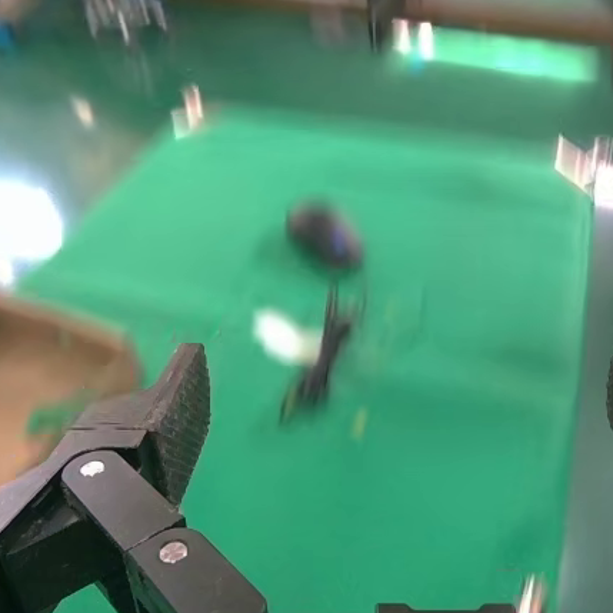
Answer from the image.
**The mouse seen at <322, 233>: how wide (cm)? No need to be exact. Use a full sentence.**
The breadth of the mouse seen at <322, 233> is about 5 cm.

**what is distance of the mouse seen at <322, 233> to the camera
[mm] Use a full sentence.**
Along the camera's viewing axis, the mouse seen at <322, 233> is 617 mm out.

